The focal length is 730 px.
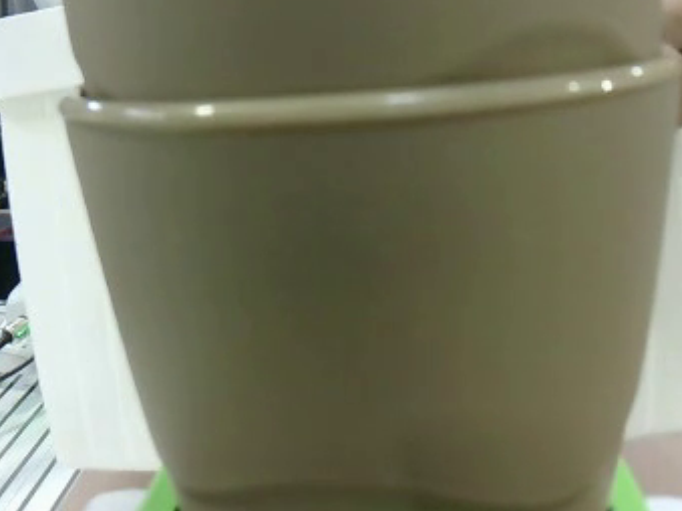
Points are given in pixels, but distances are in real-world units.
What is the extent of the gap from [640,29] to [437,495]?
5.4 centimetres

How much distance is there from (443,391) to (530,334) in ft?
0.034

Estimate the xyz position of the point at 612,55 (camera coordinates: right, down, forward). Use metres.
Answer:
(0.025, -0.018, 0.061)

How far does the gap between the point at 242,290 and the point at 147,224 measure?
0.011 metres

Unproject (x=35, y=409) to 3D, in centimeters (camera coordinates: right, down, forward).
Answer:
(-33.4, 17.3, 73.5)

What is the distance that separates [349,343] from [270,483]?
0.023 metres

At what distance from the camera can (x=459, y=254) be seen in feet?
0.210

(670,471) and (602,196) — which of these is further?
(670,471)

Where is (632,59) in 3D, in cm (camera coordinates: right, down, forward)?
(2.8, -1.8, 6.3)

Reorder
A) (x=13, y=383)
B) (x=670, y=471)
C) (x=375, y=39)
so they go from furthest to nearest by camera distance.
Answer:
(x=13, y=383) → (x=670, y=471) → (x=375, y=39)

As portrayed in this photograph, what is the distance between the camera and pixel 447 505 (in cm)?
7.9

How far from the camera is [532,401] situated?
0.074m

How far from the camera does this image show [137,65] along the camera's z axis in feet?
0.209

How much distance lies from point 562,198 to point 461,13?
0.75 inches

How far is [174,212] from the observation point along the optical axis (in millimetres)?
66

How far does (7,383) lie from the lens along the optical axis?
2.559 ft

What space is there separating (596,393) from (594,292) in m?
0.014

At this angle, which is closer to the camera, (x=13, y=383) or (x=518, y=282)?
(x=518, y=282)

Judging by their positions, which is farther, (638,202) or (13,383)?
(13,383)

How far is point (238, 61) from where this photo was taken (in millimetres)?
60

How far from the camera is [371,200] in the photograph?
0.061 meters

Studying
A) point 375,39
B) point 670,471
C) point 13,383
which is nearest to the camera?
point 375,39

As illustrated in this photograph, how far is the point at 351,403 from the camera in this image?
2.83 inches
